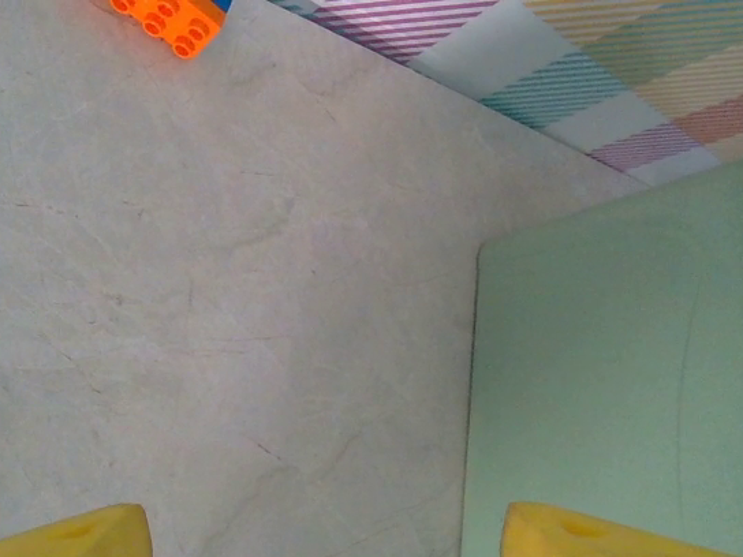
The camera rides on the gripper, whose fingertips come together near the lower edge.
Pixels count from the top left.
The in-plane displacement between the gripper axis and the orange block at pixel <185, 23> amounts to 64 millimetres to the left and 92 millimetres up.
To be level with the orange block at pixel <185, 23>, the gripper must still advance 220 millimetres.
